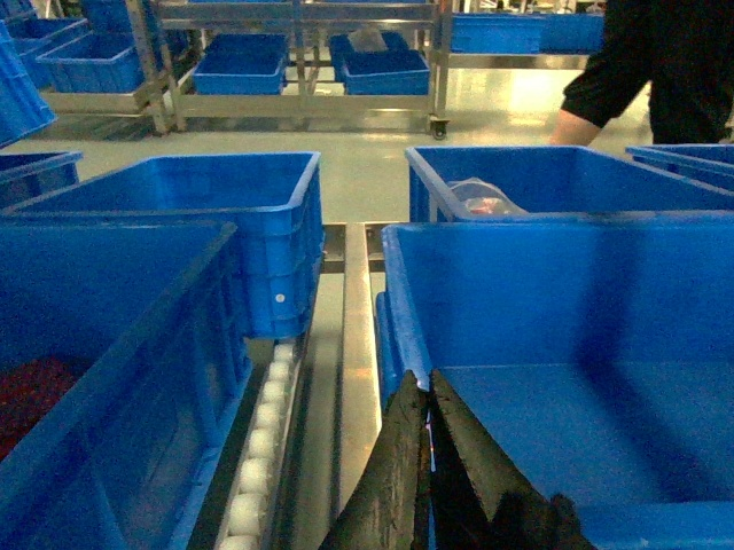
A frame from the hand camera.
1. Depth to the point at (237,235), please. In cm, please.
50.0 centimetres
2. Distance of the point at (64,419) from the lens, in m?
0.196 metres
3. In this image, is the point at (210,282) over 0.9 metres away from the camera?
nope
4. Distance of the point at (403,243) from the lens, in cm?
43.5 centimetres
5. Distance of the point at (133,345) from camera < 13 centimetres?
nope
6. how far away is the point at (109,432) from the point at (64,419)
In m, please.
0.038 metres
